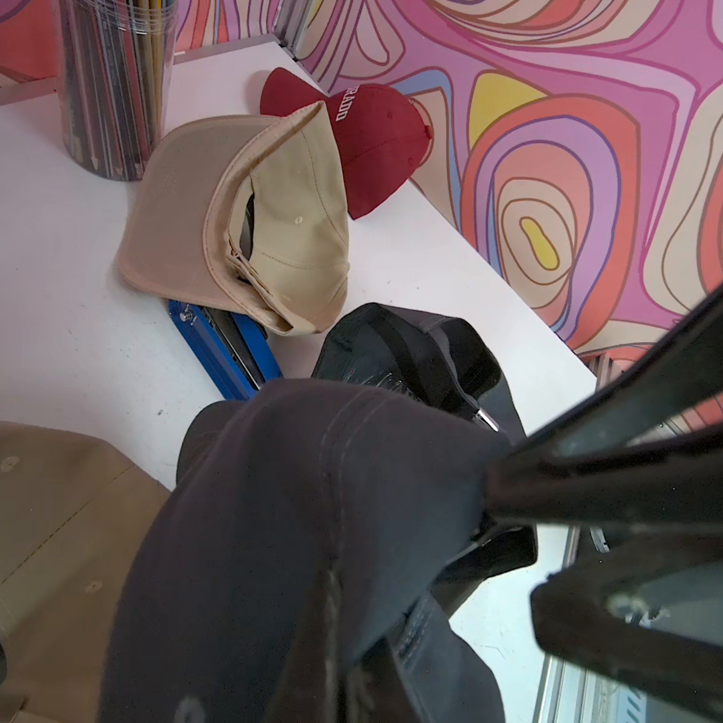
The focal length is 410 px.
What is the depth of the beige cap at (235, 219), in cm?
40.1
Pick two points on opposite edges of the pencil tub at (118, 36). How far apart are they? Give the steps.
Physical span ≈ 8.6 cm
Edges: (58, 90), (166, 90)
Span in pixels = 166 - 58 = 108 px
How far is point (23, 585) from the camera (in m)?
0.228
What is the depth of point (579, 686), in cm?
38.6
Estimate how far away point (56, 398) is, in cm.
29.3
